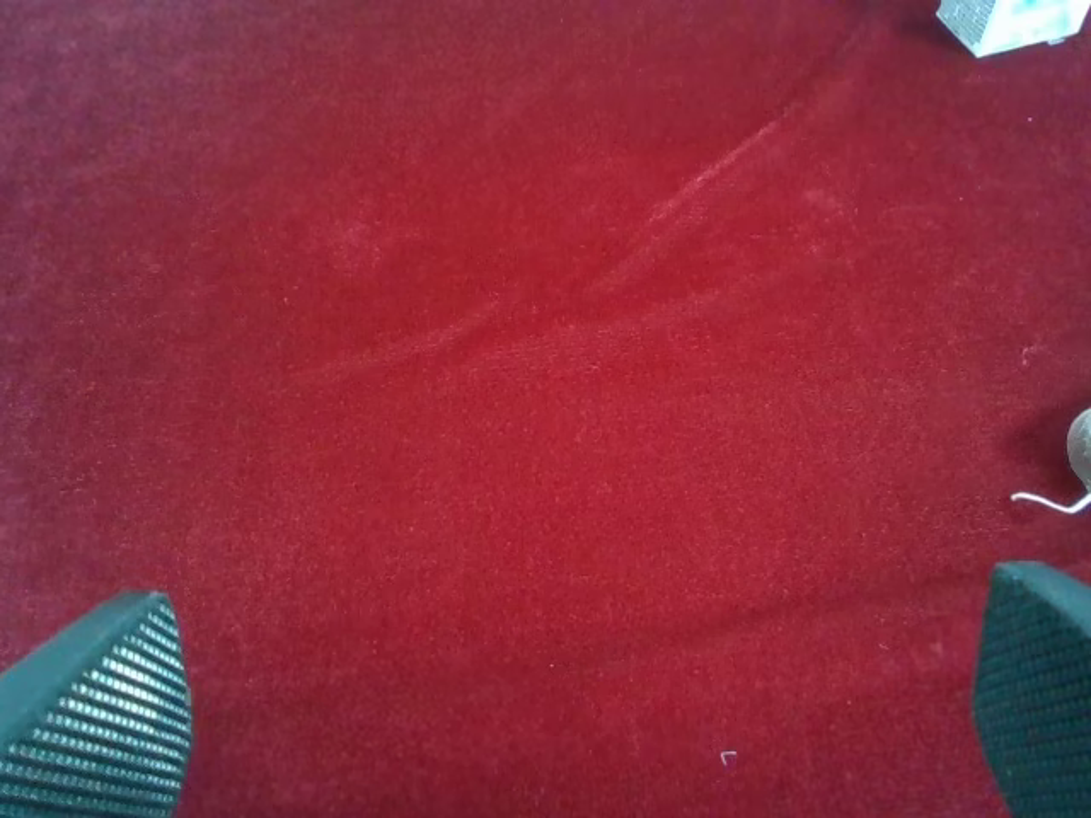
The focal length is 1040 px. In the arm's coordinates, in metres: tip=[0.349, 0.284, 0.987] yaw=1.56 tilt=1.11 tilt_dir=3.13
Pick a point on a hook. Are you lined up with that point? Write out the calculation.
Hook: at (1049, 501)
Where the gripper would land if it went straight down: below the image
Error right in the image ≈ 0.188 m
Error up in the image ≈ 0.172 m
Image right, in the arm's axes = (cos(yaw), sin(yaw)) = (cos(1.56), sin(1.56)) = (0.011, 1.000)
Image up, in the arm's axes = (-sin(yaw), cos(yaw)) = (-1.000, 0.011)
Move = error right × image right + error up × image up = 0.188 × (0.011, 1.000) + 0.172 × (-1.000, 0.011) = (-0.170, 0.190) m
Goal = tip + move = (0.349, 0.284) + (-0.170, 0.190) = (0.179, 0.474) m
Length of the move = √((-0.170)² + 0.190²) = 0.255 m
Lined up (within 0.02 m)? 0.255 ≥ 0.02, so no
